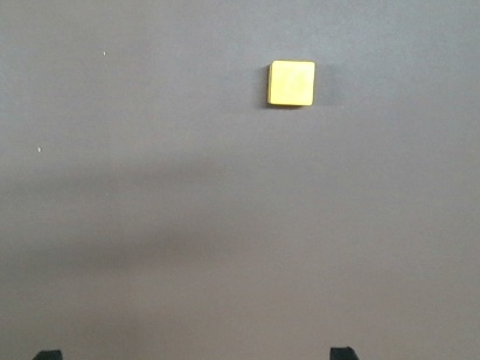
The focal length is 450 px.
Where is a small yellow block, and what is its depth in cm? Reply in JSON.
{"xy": [290, 77], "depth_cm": 54.1}
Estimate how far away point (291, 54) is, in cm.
57.2
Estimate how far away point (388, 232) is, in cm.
61.5
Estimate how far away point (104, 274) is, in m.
0.638
